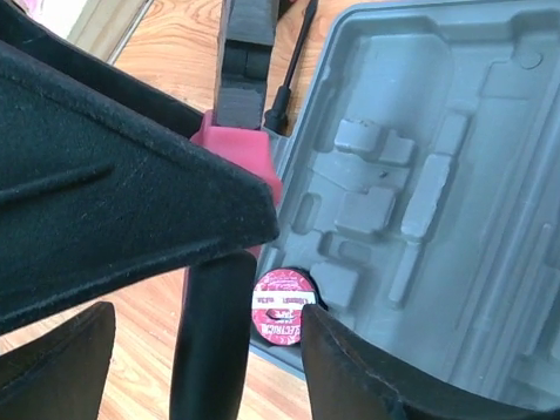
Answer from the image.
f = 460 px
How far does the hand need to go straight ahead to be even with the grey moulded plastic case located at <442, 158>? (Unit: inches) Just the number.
3.6

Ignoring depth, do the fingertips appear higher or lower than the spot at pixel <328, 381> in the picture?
Higher

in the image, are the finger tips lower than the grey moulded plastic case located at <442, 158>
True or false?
True

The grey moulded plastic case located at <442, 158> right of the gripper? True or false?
True

